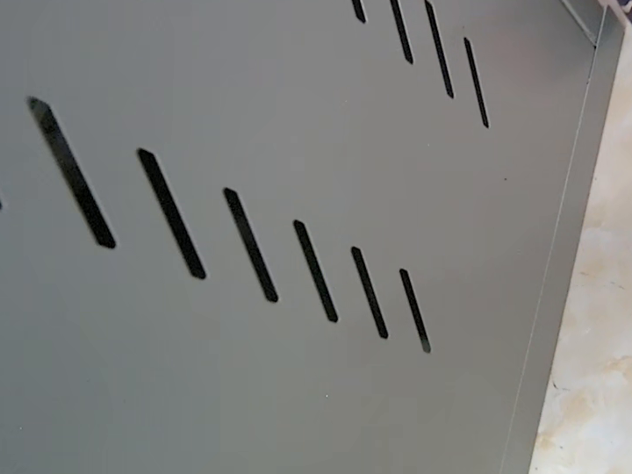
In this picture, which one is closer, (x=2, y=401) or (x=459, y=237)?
(x=2, y=401)

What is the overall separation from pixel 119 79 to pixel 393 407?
11.1cm

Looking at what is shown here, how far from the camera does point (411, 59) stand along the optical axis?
0.181 meters

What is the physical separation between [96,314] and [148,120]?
0.039 meters

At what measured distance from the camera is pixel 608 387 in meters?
0.210

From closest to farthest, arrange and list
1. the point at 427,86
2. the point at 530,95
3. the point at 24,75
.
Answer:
1. the point at 24,75
2. the point at 427,86
3. the point at 530,95

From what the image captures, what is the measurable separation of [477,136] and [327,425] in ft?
0.335

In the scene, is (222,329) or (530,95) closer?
(222,329)

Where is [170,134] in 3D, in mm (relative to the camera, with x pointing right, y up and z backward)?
(-29, 21, -142)

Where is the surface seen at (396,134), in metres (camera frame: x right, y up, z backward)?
(0.025, 0.029, -0.178)

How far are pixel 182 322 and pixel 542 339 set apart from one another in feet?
0.483

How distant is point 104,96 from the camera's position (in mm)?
135

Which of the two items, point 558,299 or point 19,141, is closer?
point 19,141

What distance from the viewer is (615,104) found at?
24.7 cm

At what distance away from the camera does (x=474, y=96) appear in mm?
197

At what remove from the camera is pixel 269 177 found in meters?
0.156

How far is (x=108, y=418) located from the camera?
0.451ft

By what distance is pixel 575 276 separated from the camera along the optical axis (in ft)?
0.776

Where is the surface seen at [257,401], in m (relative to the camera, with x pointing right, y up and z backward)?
(-0.013, -0.039, -0.156)

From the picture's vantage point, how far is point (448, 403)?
0.645 feet

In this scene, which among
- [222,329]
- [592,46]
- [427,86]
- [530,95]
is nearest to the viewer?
[222,329]

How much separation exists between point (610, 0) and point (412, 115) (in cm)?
16.0

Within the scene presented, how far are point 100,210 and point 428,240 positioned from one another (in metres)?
0.094
